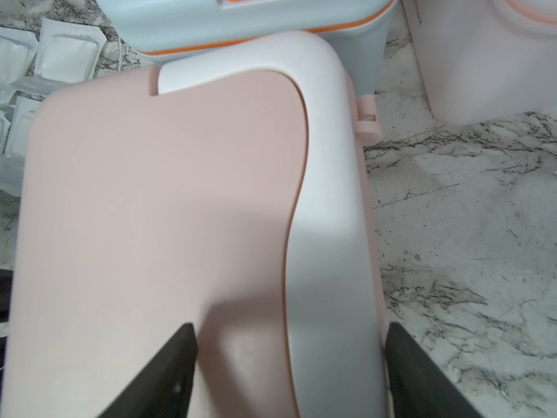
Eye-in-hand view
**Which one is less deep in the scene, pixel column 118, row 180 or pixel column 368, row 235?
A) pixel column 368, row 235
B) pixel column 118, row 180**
A)

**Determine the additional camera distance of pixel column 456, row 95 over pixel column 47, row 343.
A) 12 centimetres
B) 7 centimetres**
B)

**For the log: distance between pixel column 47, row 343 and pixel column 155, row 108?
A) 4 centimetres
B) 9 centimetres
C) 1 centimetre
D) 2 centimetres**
B)

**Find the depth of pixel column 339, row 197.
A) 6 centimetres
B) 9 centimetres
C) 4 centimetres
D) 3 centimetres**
B)

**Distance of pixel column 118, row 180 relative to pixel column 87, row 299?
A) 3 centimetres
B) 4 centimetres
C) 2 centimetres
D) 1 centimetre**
B)

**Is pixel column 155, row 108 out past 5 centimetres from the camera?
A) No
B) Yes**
B)

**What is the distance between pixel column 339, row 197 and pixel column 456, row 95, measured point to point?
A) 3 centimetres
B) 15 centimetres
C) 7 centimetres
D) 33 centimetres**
B)

